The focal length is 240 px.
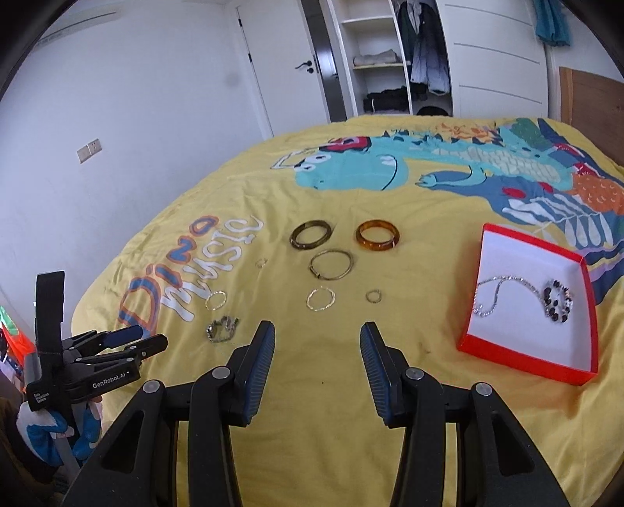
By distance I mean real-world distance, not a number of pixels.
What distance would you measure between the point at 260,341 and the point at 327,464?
17.2cm

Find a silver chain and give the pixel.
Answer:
(492, 297)

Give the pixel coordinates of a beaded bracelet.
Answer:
(559,301)

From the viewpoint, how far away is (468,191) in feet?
1.412

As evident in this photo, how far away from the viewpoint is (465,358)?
21.3 cm

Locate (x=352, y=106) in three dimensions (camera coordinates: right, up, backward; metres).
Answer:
(0.233, 1.070, -1.347)

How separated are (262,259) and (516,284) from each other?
1.358ft

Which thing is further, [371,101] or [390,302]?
[371,101]

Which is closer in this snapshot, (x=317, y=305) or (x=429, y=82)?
(x=317, y=305)

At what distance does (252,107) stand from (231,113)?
12.90 inches

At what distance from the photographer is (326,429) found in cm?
19.6

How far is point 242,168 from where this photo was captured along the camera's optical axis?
34.02 inches

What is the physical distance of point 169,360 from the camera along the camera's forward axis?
28.3cm

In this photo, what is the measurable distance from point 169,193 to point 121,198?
1.324ft

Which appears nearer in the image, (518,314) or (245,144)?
(518,314)

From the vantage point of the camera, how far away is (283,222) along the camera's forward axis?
0.490 meters

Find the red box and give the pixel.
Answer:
(523,363)

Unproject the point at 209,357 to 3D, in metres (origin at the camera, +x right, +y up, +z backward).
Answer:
(-0.145, -0.122, -0.283)

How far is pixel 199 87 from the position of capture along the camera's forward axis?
1.426m

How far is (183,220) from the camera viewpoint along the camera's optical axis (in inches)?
25.38
